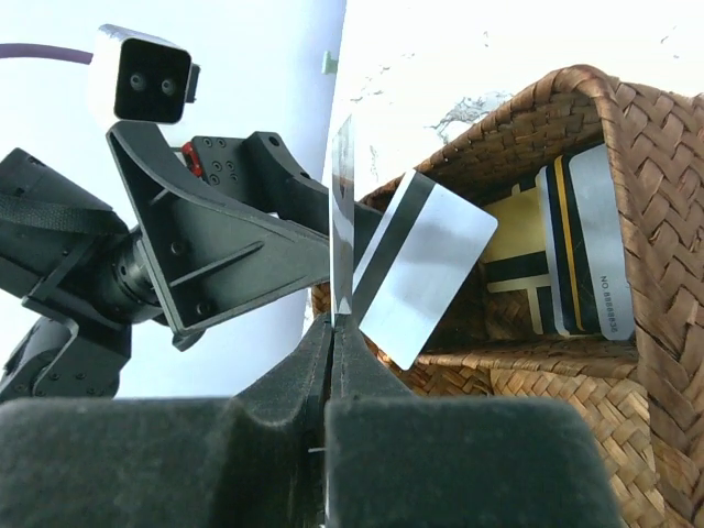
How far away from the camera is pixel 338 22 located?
52.3cm

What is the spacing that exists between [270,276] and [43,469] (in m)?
0.146

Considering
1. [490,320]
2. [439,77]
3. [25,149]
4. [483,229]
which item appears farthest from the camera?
[25,149]

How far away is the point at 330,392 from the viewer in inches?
3.46

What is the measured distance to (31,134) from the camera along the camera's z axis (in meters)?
0.456

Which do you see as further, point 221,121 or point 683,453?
point 221,121

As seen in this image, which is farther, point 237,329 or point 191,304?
point 237,329

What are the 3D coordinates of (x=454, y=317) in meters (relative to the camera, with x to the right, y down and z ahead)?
(0.062, 0.031, 0.271)

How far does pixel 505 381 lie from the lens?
0.261m

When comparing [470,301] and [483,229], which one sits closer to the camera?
[483,229]

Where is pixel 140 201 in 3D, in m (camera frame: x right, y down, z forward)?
(-0.095, -0.029, 0.190)

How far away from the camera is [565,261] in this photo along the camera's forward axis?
0.211 m

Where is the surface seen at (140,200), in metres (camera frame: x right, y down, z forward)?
(-0.095, -0.029, 0.190)

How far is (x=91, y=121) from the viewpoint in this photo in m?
0.472

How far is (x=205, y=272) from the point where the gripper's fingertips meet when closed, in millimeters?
72

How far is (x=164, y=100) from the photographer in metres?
0.238

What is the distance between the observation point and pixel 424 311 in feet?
0.673

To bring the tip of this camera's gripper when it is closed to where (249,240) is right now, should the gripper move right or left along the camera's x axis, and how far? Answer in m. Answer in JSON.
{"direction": "left", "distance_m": 0.038}

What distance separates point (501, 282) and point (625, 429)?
9.8cm

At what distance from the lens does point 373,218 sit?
22.3 centimetres

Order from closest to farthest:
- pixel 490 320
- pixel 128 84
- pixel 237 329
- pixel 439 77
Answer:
pixel 128 84, pixel 490 320, pixel 439 77, pixel 237 329

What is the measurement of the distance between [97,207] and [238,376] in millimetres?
484

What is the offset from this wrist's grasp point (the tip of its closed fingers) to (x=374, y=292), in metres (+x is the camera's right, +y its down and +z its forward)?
(0.016, -0.007, 0.074)

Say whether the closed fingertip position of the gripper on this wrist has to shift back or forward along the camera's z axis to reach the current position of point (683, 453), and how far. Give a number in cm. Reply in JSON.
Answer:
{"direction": "back", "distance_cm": 4.3}

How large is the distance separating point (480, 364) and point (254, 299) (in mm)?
95

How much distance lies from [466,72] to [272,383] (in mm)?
270

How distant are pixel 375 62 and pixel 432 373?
29.9cm
